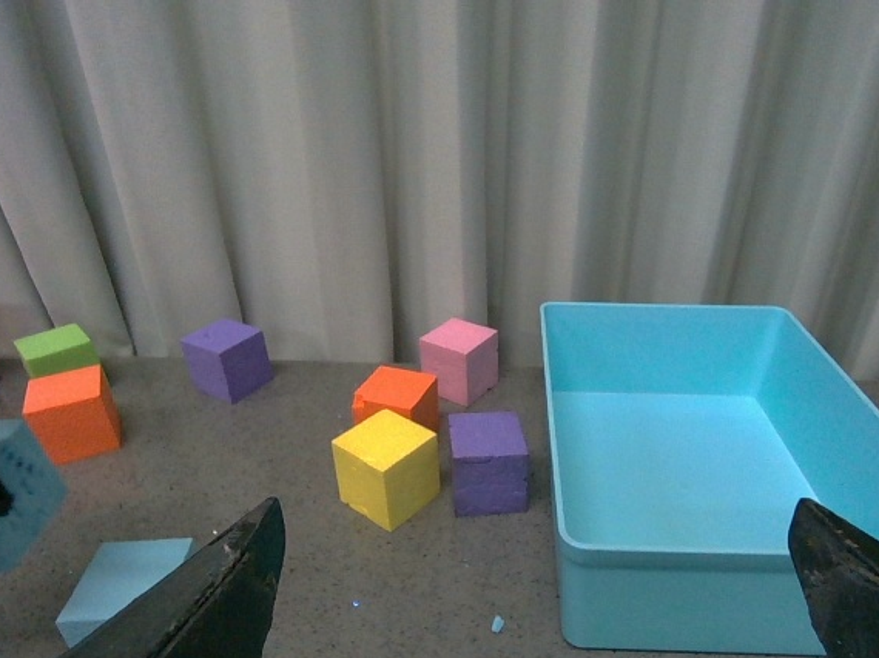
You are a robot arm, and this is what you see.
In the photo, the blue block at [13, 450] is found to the left of the gripper.
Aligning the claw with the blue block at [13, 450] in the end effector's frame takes 25 centimeters to the left and 12 centimeters down.
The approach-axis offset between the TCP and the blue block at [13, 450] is 18 centimeters.
